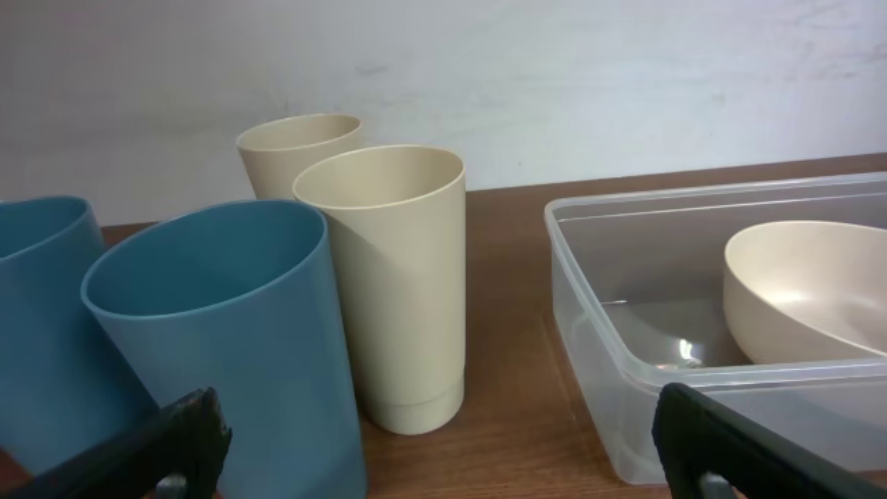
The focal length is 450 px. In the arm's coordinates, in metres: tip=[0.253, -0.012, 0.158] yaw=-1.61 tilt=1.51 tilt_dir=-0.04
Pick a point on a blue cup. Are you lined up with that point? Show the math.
Blue cup: at (198, 334)
Where the gripper would land if lowered straight down: below the image
Gap right in the image ≈ -0.089 m
Gap up in the image ≈ 0.058 m
Image right, in the arm's axes = (cos(yaw), sin(yaw)) = (cos(-1.61), sin(-1.61)) = (-0.039, -0.999)
Image up, in the arm's axes = (-sin(yaw), cos(yaw)) = (0.999, -0.039)
Move = gap right × image right + gap up × image up = -0.089 × (-0.039, -0.999) + 0.058 × (0.999, -0.039) = (0.061, 0.087) m
Target = tip + move = (0.253, -0.012) + (0.061, 0.087) = (0.314, 0.075) m
Distance to move = √(0.061² + 0.087²) = 0.106 m
Lined up (within 0.02 m)? 0.106 ≥ 0.02, so no
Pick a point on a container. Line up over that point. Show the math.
Container: at (639, 241)
Where the gripper would land if lowered straight down: below the image
Gap right in the image ≈ 0.149 m
Gap up in the image ≈ 0.252 m
Image right, in the arm's axes = (cos(yaw), sin(yaw)) = (cos(-1.61), sin(-1.61)) = (-0.039, -0.999)
Image up, in the arm's axes = (-sin(yaw), cos(yaw)) = (0.999, -0.039)
Move = gap right × image right + gap up × image up = 0.149 × (-0.039, -0.999) + 0.252 × (0.999, -0.039) = (0.246, -0.159) m
Target = tip + move = (0.253, -0.012) + (0.246, -0.159) = (0.499, -0.171) m
Distance to move = √(0.246² + (-0.159)²) = 0.293 m
Lined up already (within 0.02 m)? 0.293 ≥ 0.02, so no
